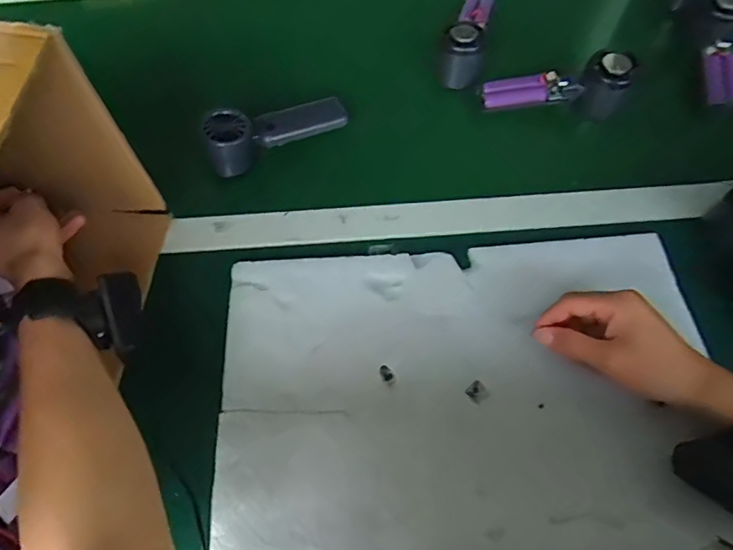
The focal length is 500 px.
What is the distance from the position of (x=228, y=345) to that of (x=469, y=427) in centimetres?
21.3

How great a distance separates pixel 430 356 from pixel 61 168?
0.370 m

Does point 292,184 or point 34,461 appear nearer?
point 34,461

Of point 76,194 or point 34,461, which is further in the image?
point 76,194

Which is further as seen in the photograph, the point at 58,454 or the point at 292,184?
the point at 292,184

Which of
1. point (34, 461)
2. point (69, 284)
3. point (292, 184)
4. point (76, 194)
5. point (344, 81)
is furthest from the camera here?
point (292, 184)

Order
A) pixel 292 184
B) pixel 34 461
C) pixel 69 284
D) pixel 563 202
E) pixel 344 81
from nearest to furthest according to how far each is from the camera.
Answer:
pixel 34 461 → pixel 69 284 → pixel 563 202 → pixel 344 81 → pixel 292 184

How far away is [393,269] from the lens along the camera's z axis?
470 mm

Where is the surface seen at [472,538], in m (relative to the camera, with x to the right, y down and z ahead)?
(0.076, 0.190, 0.367)

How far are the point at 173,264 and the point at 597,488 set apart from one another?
1.370ft

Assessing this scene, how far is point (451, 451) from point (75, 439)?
26.4cm

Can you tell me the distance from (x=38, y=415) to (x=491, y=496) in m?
0.313

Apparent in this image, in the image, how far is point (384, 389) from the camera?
1.388 ft

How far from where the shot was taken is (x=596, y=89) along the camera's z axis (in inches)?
21.56

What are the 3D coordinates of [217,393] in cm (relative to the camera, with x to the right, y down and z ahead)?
(-12.4, 9.8, 41.4)

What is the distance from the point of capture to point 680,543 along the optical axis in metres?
0.363

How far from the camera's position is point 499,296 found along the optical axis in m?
0.458

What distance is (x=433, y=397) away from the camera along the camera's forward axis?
0.419 m

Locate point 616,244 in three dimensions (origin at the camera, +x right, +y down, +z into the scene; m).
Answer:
(0.236, -0.029, 0.487)

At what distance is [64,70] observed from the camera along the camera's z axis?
34.2 centimetres

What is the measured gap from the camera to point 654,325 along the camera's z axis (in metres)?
0.377

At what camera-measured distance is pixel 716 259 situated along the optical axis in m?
0.466

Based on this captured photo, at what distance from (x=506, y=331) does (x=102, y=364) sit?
0.327 meters
